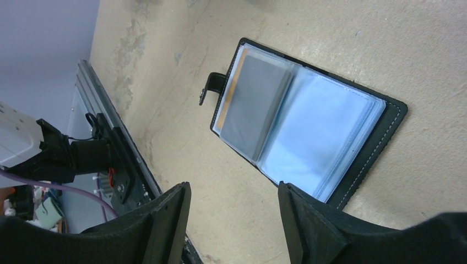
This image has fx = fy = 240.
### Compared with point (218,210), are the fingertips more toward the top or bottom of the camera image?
Top.

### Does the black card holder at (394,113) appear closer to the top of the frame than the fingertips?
Yes.

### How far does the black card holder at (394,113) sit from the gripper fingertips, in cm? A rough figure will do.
Roughly 11 cm.

